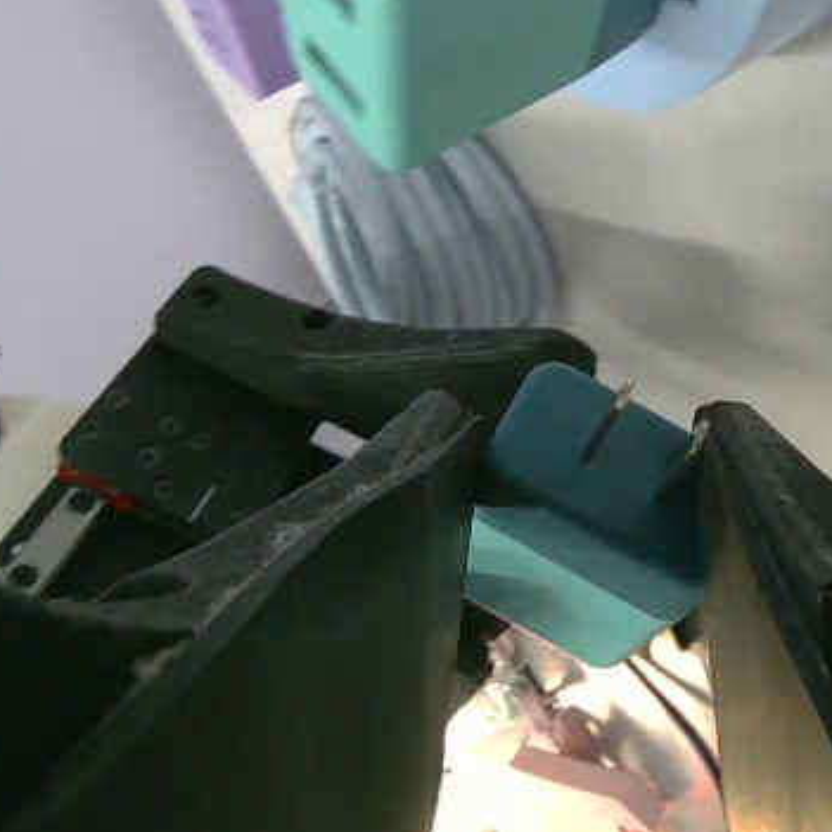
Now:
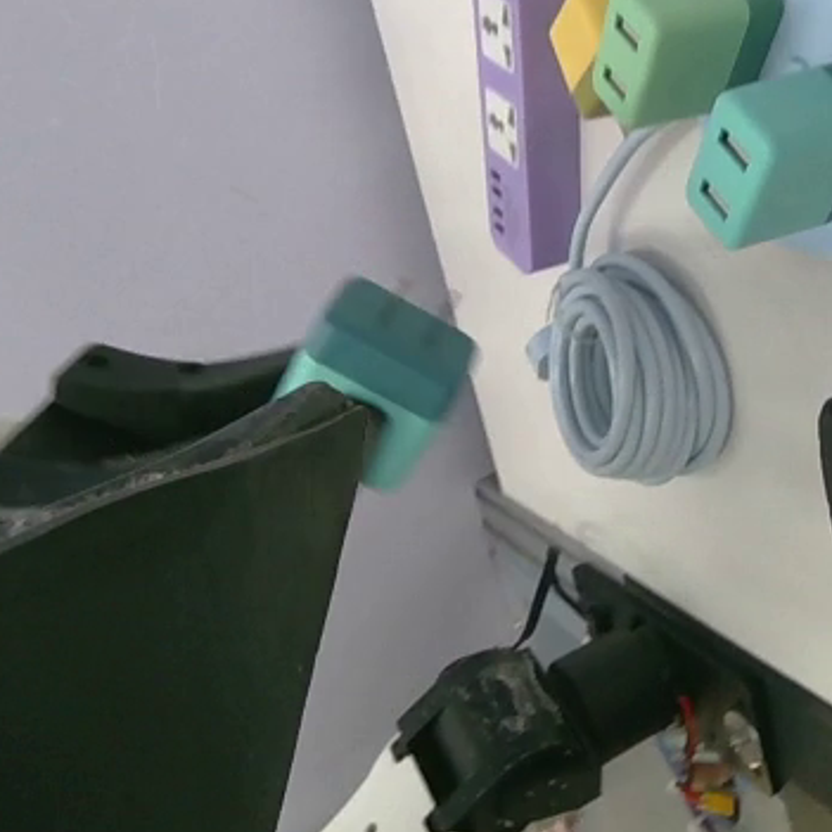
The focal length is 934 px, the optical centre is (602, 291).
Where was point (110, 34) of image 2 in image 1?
out of view
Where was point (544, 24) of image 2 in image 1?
out of view
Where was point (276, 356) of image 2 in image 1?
moved
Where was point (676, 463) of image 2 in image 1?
hidden
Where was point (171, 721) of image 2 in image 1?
on the gripper
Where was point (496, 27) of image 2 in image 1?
out of view
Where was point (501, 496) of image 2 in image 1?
hidden
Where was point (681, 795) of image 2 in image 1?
hidden
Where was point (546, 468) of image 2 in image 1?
hidden
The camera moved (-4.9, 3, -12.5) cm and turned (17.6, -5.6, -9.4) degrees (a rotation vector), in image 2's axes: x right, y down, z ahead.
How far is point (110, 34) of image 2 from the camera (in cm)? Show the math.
In image 1: out of view, so can't triangulate
Depth by eye: about 65.7 cm
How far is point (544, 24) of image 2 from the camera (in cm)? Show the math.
In image 1: out of view, so can't triangulate
Depth by eye: about 41.7 cm
